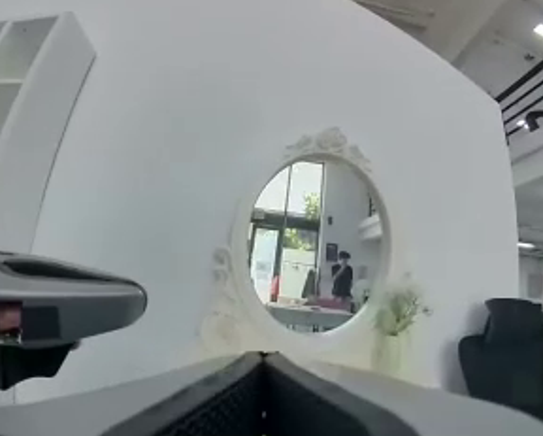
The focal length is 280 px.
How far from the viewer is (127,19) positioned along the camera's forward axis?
101.1cm

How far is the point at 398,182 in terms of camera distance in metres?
0.944

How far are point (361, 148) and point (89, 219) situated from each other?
3.147ft

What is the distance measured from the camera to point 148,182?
881 mm

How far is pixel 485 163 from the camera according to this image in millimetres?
1035

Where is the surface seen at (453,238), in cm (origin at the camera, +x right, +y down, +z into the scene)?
(66.2, 7.5, 94.0)

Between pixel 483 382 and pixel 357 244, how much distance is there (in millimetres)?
625

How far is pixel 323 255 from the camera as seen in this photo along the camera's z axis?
2.991 feet

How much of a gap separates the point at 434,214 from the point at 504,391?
0.660 m

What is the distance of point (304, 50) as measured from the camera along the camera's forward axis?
1.032 m

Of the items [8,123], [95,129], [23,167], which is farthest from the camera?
[95,129]

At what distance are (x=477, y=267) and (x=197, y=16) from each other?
1.511 meters

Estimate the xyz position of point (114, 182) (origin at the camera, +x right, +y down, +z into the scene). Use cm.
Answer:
(-52.9, -12.1, 87.7)

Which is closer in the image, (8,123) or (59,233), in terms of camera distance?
(8,123)

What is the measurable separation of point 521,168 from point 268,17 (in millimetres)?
2844

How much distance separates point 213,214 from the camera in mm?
870

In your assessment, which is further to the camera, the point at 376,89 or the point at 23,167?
the point at 376,89

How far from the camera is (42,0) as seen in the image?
39.10 inches

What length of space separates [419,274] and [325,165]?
49.2 cm

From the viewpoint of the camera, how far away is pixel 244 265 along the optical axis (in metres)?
0.835

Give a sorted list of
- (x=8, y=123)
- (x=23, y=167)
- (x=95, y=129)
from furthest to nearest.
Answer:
(x=95, y=129) > (x=23, y=167) > (x=8, y=123)

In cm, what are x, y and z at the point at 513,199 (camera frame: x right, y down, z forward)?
(105.7, -8.2, 103.3)

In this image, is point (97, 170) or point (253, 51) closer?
point (97, 170)
